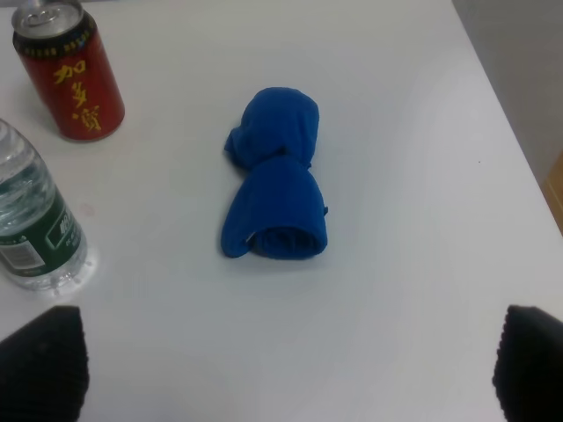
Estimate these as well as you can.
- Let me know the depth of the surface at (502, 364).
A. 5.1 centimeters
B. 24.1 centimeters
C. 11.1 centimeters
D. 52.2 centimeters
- C
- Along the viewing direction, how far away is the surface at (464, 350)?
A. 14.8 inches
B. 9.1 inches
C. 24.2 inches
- A
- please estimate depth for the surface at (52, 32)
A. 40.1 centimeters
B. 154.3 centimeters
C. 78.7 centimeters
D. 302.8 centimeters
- A
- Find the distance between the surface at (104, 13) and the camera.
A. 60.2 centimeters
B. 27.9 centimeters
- A
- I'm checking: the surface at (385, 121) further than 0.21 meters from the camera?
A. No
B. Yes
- B
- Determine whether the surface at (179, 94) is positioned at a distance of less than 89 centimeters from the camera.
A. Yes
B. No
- A
